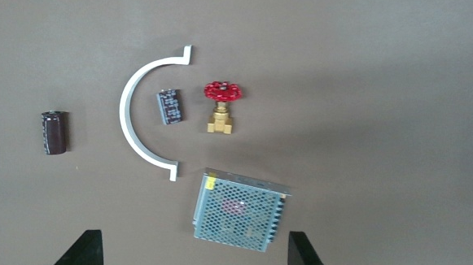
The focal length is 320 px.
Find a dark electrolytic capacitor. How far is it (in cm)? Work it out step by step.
Location: (54, 119)
Edges: (54, 111), (54, 154)
Size in the image = 154 - 111 = 43 px
Actual size ≈ 6.3 cm
Depth = focal length × actual size / size in the image = 320 × 6.3 / 43 = 46.9 cm
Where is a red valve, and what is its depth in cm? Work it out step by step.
Location: (218, 91)
Edges: (204, 91), (241, 91)
Size in the image = 241 - 204 = 37 px
Actual size ≈ 5.1 cm
Depth = focal length × actual size / size in the image = 320 × 5.1 / 37 = 44.1 cm
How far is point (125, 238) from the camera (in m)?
0.515
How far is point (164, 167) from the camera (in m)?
0.466
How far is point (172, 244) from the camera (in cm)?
51.5
